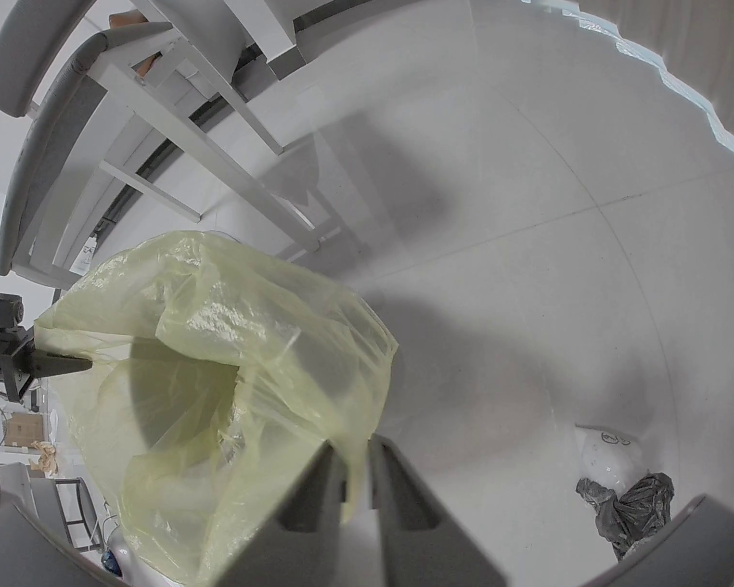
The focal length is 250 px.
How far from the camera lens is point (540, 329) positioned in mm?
300

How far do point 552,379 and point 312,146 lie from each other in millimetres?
689

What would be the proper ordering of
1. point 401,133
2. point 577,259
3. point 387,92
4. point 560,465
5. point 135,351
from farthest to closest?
point 387,92, point 401,133, point 577,259, point 560,465, point 135,351

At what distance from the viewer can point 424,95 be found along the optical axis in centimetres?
51.1

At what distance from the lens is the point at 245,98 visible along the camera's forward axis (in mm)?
892

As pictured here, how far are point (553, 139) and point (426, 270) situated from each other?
1.214 ft

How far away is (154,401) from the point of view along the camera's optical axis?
0.164 metres

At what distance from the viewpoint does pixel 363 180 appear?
48.1 cm

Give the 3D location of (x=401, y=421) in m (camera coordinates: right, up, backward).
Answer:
(0.050, -0.179, -0.325)

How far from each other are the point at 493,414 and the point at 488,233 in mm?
264

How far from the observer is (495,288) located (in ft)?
1.106

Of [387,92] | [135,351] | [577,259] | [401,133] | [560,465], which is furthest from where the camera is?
[387,92]

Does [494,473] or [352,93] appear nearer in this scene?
[494,473]

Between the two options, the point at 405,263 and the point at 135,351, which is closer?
the point at 135,351

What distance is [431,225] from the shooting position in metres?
0.400

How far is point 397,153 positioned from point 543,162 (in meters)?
0.278

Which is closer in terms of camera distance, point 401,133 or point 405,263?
point 405,263

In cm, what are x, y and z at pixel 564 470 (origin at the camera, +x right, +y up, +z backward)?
(26.4, -22.6, -23.0)

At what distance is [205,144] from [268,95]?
88.7 cm

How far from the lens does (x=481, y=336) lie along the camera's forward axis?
12.80 inches

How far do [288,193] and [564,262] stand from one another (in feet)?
1.835

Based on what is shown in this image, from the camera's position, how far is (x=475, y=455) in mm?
278

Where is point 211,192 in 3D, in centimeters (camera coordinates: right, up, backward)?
(-50.5, 33.9, -70.5)
